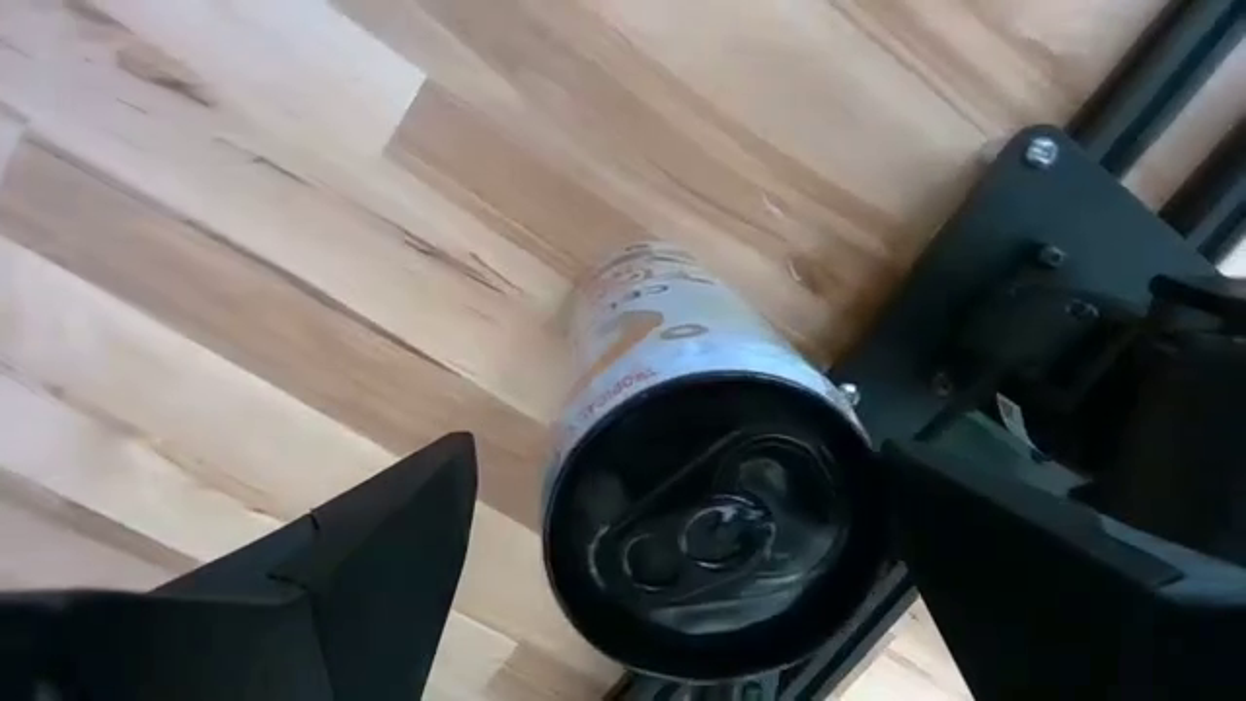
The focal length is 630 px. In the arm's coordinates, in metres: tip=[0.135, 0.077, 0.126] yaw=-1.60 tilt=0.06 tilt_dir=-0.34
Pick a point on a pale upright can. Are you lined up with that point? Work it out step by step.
Pale upright can: at (711, 509)
Where the gripper would land: (694, 457)
Error right in the image ≈ 0.002 m
Error up in the image ≈ -0.004 m
Image right, in the arm's axes = (cos(yaw), sin(yaw)) = (cos(-1.60), sin(-1.60)) = (-0.029, -1.000)
Image up, in the arm's axes = (-sin(yaw), cos(yaw)) = (1.000, -0.029)
Move = error right × image right + error up × image up = 0.002 × (-0.029, -1.000) + (-0.004) × (1.000, -0.029) = (-0.004, -0.002) m
New position = tip + move = (0.135, 0.077) + (-0.004, -0.002) = (0.131, 0.075) m
Distance to move = √((-0.004)² + (-0.002)²) = 0.004 m
Lined up (within 0.02 m)? 0.004 < 0.02, so yes
